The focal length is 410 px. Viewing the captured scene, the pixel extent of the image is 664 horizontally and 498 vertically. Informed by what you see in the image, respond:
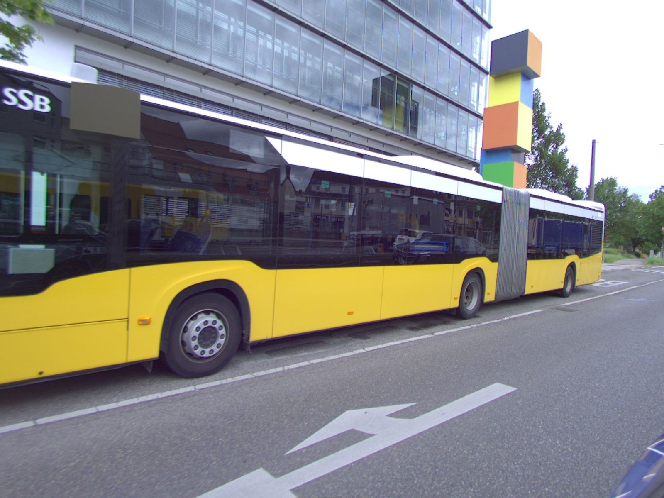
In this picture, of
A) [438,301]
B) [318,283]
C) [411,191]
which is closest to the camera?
[318,283]

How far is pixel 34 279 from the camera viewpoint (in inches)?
137

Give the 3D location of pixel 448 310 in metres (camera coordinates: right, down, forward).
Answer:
(2.38, 1.21, 8.41)

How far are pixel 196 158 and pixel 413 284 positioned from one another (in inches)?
166

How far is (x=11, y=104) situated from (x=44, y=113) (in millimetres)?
239

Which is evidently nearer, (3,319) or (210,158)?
(3,319)

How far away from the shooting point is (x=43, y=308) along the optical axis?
3.50 m

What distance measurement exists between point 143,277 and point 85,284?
501mm

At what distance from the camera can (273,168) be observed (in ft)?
16.6

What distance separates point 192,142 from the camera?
4293 mm

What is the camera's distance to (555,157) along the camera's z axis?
3492 centimetres

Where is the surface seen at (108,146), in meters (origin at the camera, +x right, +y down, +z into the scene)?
(-2.03, -0.90, 3.73)

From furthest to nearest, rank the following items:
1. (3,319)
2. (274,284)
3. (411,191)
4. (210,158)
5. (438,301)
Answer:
1. (438,301)
2. (411,191)
3. (274,284)
4. (210,158)
5. (3,319)

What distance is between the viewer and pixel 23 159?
3418mm

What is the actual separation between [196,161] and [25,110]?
149 cm

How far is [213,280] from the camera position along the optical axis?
4.57 m

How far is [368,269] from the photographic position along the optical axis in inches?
247

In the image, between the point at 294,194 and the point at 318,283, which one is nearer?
the point at 318,283

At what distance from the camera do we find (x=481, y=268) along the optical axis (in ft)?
28.4

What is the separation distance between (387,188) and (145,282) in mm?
3809

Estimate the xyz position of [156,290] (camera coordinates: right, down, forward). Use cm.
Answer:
(-177, 40, 414)

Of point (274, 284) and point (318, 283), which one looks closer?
point (274, 284)

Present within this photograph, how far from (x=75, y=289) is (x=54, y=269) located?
9.4 inches
